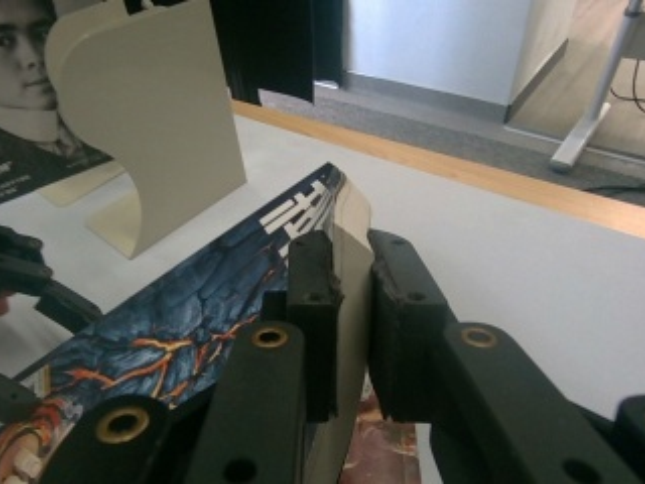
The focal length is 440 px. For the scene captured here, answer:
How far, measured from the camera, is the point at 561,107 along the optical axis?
1.82 metres

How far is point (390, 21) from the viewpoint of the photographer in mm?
1738

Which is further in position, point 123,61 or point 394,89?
point 394,89

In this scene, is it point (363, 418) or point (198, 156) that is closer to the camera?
point (363, 418)

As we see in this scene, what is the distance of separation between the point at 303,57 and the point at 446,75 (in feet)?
2.06

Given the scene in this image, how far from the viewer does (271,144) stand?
0.49 m

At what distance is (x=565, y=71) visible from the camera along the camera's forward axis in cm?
205.5

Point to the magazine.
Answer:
(184, 303)

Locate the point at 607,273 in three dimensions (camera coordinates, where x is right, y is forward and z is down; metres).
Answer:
(0.206, 0.322, 0.023)

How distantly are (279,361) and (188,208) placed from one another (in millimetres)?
347

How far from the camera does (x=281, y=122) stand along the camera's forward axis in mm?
548

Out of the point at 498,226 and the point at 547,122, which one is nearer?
the point at 498,226

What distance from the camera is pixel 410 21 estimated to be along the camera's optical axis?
66.59 inches

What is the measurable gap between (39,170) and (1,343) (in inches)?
8.50

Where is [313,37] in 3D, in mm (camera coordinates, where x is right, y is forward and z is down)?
(-31, 1417, -664)

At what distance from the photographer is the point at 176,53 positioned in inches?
12.53

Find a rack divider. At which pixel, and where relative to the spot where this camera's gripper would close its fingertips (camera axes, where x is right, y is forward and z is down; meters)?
(154, 122), offset (-0.132, 0.214, -0.097)

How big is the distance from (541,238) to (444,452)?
0.32m

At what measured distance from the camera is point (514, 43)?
5.083 ft
